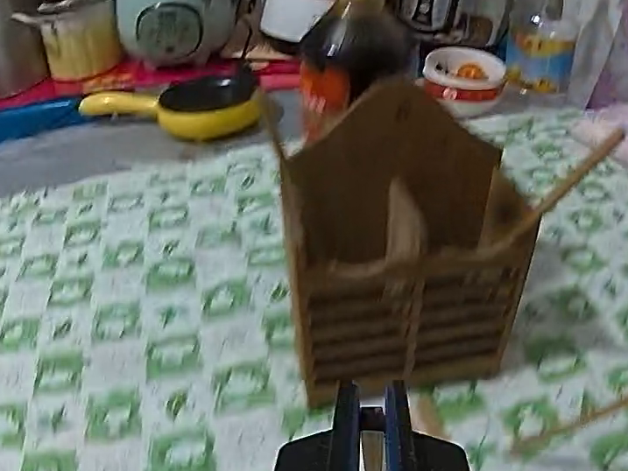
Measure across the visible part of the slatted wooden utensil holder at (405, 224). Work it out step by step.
True span ≈ 14.4 cm
Edge pixels: (287, 252), (541, 218)
Span in pixels = √((541 - 287)² + (252 - 218)²) = 256 px
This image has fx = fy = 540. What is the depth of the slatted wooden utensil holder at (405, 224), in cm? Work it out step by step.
Depth = focal length × true span / span in pixels = 540 × 14.4 / 256 = 30.4 cm
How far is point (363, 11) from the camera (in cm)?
29.8
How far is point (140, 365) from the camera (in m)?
0.370
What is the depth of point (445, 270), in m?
0.307
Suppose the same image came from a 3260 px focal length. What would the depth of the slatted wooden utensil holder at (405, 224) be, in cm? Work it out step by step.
Depth = focal length × true span / span in pixels = 3260 × 14.4 / 256 = 183.4 cm
